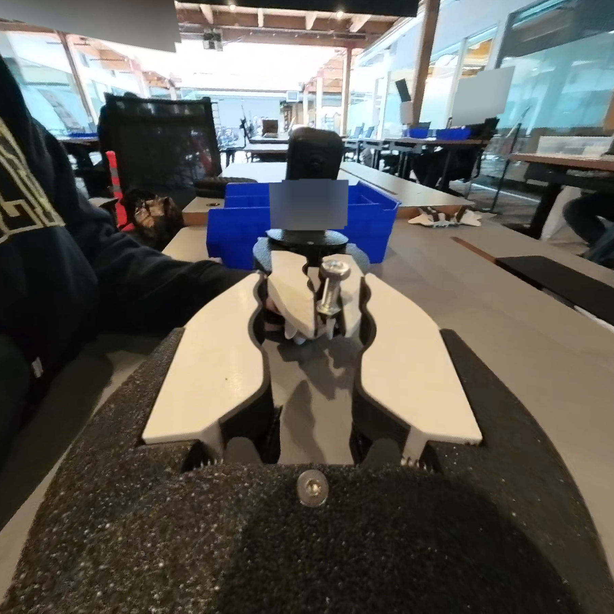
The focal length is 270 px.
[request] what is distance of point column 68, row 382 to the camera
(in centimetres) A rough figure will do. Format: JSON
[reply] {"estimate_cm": 25}
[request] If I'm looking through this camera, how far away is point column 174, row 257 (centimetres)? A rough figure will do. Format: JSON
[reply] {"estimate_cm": 49}
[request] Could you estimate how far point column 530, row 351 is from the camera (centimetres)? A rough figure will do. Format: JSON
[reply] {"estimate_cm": 28}
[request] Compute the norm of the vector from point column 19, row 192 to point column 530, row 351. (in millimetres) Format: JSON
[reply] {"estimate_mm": 472}
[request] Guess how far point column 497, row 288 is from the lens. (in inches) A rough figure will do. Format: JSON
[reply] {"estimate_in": 16}
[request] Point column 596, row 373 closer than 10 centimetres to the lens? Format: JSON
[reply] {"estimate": false}
